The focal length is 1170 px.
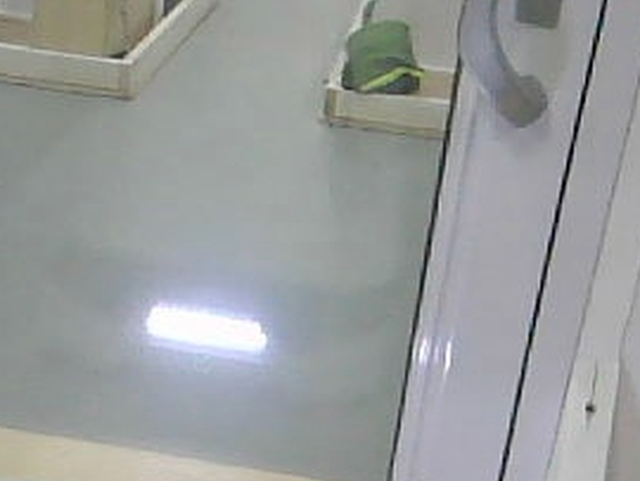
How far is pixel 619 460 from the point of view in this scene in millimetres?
837

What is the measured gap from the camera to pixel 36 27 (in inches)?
30.49

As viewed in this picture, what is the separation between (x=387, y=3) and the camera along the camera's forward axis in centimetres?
75.2

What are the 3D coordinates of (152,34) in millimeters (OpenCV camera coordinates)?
(-109, -135, 767)

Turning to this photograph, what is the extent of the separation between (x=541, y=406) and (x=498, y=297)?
3.46 inches

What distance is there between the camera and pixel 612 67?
0.737 m

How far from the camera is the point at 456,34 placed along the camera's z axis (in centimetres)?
75.7

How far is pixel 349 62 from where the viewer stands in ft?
2.524

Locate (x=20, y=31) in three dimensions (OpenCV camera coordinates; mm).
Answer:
(-199, -138, 778)

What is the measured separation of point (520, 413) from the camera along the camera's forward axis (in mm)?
830

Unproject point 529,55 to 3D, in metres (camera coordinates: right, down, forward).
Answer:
(0.130, -0.115, 0.737)

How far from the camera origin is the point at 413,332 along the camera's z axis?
82.9cm

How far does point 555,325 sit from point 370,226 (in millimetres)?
143

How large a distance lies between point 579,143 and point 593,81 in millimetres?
40

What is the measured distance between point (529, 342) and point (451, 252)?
8.5cm

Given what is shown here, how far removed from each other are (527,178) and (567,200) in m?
0.030

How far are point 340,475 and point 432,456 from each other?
8.6 cm

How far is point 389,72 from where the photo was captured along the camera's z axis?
771 mm
